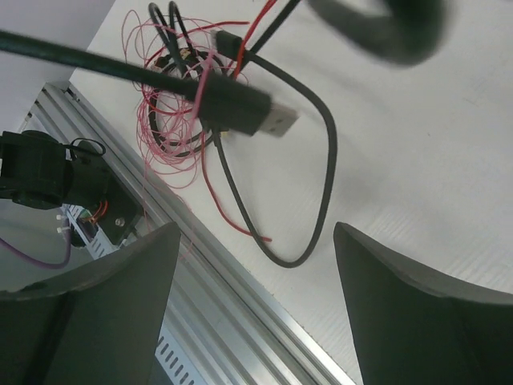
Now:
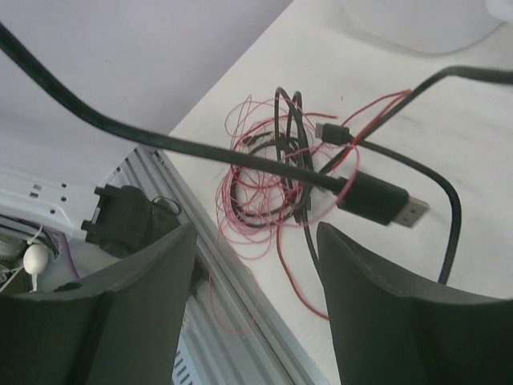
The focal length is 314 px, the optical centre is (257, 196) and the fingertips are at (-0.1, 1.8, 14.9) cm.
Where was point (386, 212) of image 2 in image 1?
[250, 122]
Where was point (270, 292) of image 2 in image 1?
[202, 216]
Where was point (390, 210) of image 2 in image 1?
[254, 119]
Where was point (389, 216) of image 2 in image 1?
[254, 125]
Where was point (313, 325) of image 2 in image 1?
[243, 240]
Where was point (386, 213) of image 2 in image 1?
[250, 123]
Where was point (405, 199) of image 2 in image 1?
[267, 107]
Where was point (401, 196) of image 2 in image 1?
[263, 104]
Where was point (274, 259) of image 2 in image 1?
[202, 184]
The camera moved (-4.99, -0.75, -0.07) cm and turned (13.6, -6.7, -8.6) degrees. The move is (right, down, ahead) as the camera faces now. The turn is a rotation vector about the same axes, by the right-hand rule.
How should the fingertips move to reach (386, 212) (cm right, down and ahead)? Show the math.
In image 1: (250, 122)
Lens distortion: small
Corrected for the turn = (250, 122) rotated by (-13.6, 6.7, 8.6) degrees = (292, 200)
Shift in x = 292 − 386 = -94 px
Pixels from centre = 292 − 257 = 35 px
Depth = (focal length × move right − pixels from centre × move ahead) ÷ shift = (314 × (-4.99) − 35 × (-0.07)) ÷ (-94) = (-1566.86 − (-2.45)) ÷ (-94) = -1564.41 ÷ (-94) = 16.6 cm
Right of the camera = (x − centre x) × depth ÷ focal length = (386 − 257) × 16.6 ÷ 314 = 6.8 cm
Down from the camera = (y − centre y) × depth ÷ focal length = (212 − 196) × 16.6 ÷ 314 = 0.8 cm
From the fingertips = (right, down, depth) − fingertips = (6.8, 0.8, 16.6) − (-0.1, 1.8, 14.9) = (6.9, -1.0, 1.7) cm
Between the fingers? no
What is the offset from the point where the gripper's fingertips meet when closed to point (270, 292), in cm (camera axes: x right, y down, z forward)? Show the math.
In image 1: (202, 216)
Lens distortion: small
Corrected for the turn = (202, 216) rotated by (-13.6, 6.7, 8.6) degrees = (230, 286)
Shift in x = 230 − 270 = -40 px
Pixels from centre = 230 − 257 = -27 px
Depth = (focal length × move right − pixels from centre × move ahead) ÷ shift = (314 × (-4.99) − (-27) × (-0.07)) ÷ (-40) = (-1566.86 − 1.89) ÷ (-40) = -1568.75 ÷ (-40) = 39.2 cm
Right of the camera = (x − centre x) × depth ÷ focal length = (270 − 257) × 39.2 ÷ 314 = 1.6 cm
Down from the camera = (y − centre y) × depth ÷ focal length = (292 − 196) × 39.2 ÷ 314 = 12.0 cm
From the fingertips = (right, down, depth) − fingertips = (1.6, 12.0, 39.2) − (-0.1, 1.8, 14.9) = (1.7, 10.2, 24.3) cm
Between the fingers? no
